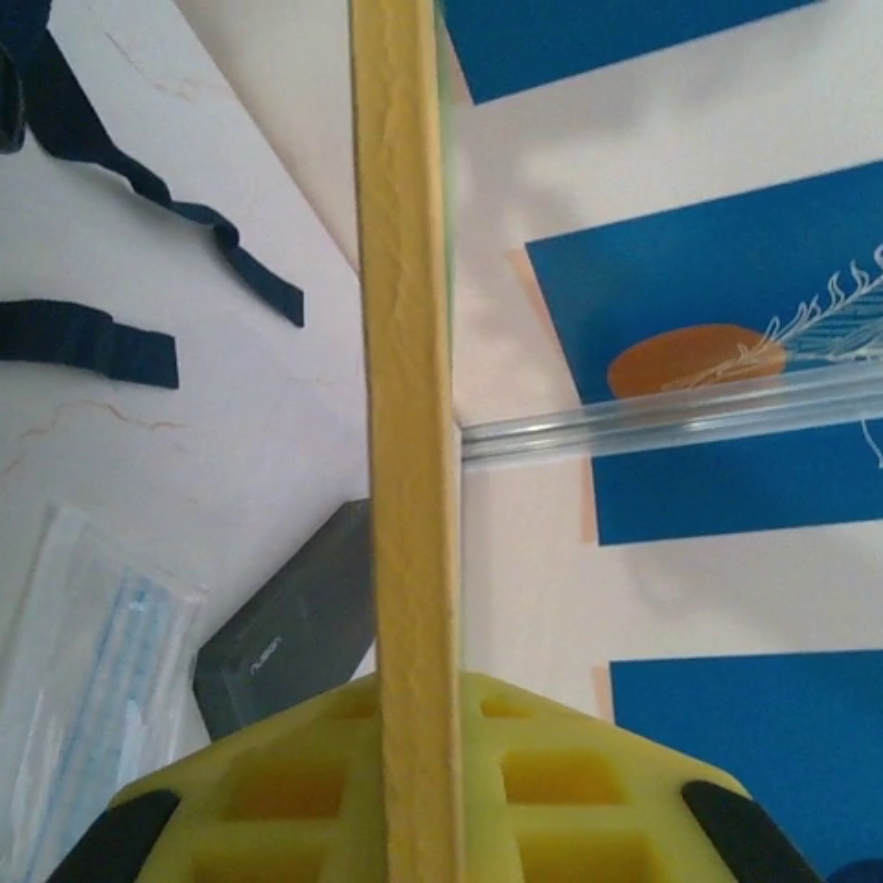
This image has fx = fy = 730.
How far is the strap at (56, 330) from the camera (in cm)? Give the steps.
True size: about 2.3 cm
Endpoints: (52, 363), (61, 301)
Size in pixels = sqrt((61 - 52)^2 + (363 - 301)^2) = 63 px
Distance = focal length * true size / size in pixels = 730 * 2.3 / 63 = 26.7 cm
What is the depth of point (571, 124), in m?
0.45
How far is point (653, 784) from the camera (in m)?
0.06
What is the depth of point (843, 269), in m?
0.56
